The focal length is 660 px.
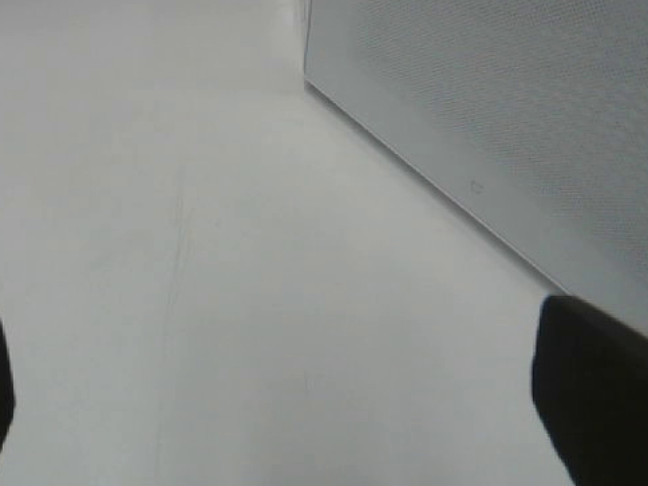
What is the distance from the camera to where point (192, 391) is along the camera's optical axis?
386mm

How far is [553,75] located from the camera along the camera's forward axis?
369 millimetres

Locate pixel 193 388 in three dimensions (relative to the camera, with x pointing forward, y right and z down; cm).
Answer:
(38.7, -7.6, 8.4)

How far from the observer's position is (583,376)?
0.111 meters

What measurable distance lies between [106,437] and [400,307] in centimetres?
19.3

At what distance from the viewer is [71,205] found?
46.2 centimetres

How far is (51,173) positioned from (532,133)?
0.336 metres

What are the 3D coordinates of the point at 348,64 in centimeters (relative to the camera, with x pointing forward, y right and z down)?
(50.9, 2.0, -13.9)

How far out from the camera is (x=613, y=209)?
38.0 centimetres

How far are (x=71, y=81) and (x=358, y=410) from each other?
1.203 ft

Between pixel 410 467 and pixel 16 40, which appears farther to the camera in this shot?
pixel 16 40

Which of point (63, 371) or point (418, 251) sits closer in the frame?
point (63, 371)

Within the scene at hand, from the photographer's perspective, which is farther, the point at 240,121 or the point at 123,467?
the point at 240,121

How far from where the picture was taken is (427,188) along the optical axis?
0.502 metres

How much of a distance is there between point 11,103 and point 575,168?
0.427 m

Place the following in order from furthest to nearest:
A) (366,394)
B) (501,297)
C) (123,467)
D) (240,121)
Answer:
(240,121) > (501,297) > (366,394) > (123,467)

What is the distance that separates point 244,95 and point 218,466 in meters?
0.310

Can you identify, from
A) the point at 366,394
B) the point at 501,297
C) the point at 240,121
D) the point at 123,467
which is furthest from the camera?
the point at 240,121

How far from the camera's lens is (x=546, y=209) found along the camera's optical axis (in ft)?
1.376

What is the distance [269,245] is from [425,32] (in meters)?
0.176

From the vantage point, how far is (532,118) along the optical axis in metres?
0.394

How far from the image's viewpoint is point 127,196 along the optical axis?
18.59 inches

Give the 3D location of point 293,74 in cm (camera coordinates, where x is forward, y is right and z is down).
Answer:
(57.6, -2.6, -15.0)
